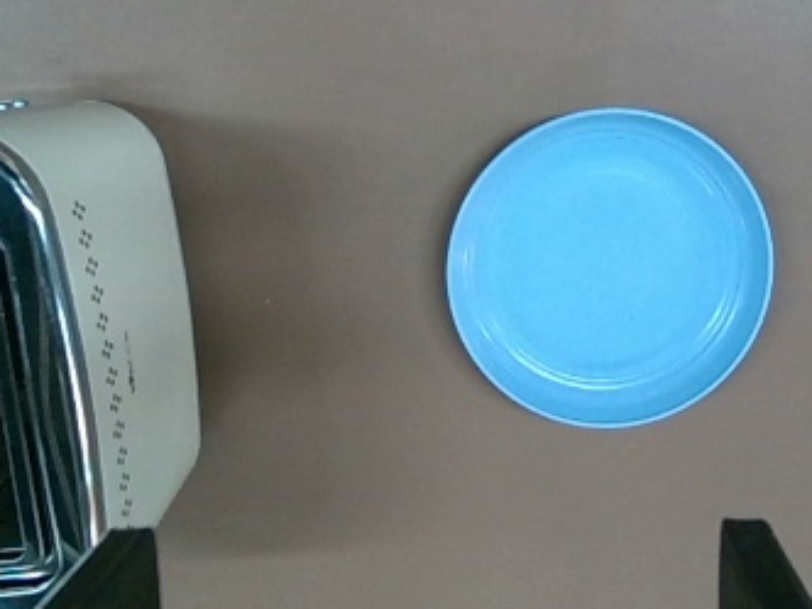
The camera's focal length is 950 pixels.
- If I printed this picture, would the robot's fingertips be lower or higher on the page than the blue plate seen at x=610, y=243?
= Lower.
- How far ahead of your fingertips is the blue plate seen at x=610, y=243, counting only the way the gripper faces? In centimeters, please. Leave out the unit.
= 42.2
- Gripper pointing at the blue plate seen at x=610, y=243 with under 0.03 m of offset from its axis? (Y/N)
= N.
